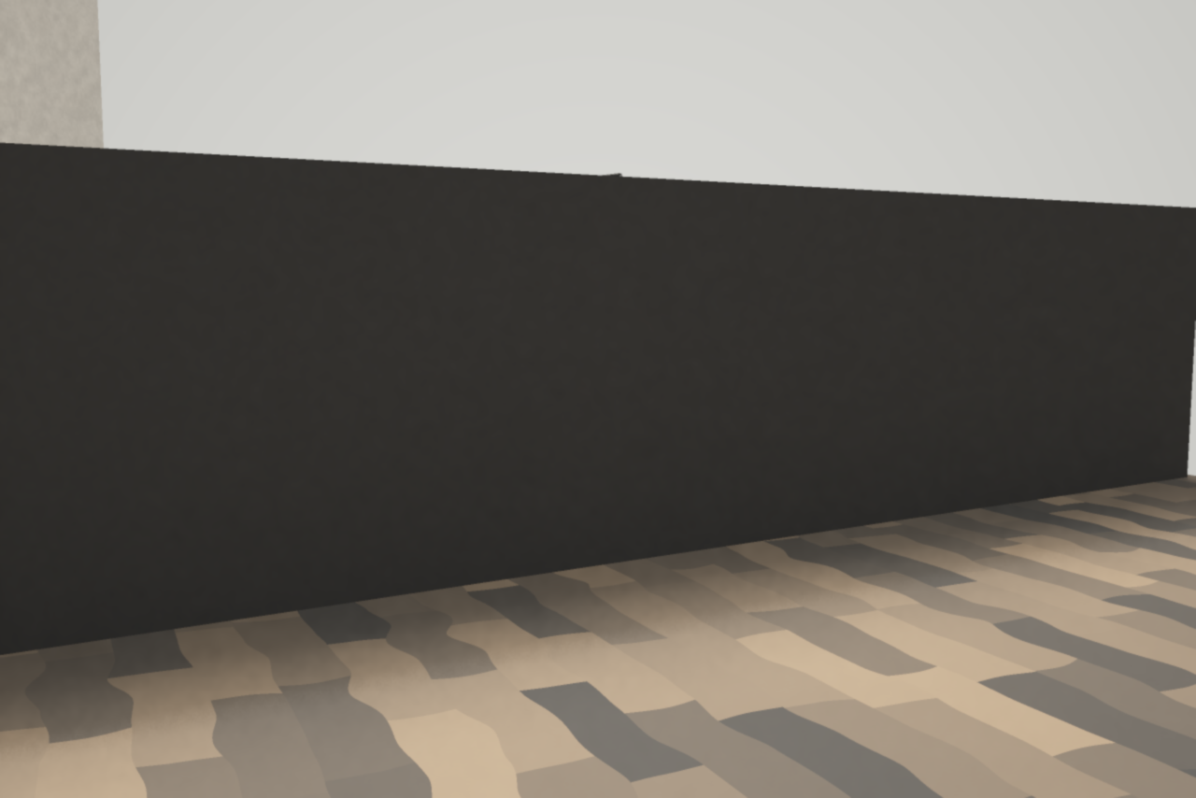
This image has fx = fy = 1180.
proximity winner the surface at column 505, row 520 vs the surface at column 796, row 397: surface at column 505, row 520
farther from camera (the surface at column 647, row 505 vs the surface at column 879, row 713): surface at column 647, row 505
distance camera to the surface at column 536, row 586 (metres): 0.342
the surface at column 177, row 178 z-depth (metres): 0.291
